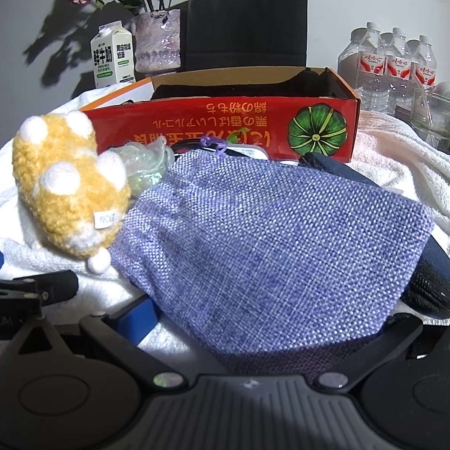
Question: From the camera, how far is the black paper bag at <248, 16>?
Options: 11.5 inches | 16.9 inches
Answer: 16.9 inches

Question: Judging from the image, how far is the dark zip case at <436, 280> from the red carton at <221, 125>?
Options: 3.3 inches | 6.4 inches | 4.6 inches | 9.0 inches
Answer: 9.0 inches

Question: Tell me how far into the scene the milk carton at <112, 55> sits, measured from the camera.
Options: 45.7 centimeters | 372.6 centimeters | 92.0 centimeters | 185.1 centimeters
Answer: 45.7 centimeters

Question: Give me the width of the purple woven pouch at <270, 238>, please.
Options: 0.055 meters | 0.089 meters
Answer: 0.089 meters

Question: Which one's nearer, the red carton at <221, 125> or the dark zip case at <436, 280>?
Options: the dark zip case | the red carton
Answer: the dark zip case

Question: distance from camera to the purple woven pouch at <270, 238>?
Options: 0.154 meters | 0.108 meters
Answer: 0.108 meters

